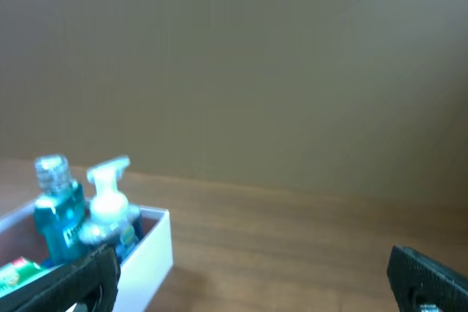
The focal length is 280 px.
The lateral correction needed for the teal bottle is to the left.
Along where the gripper points, the separation between its tips and the teal bottle is 186 mm.
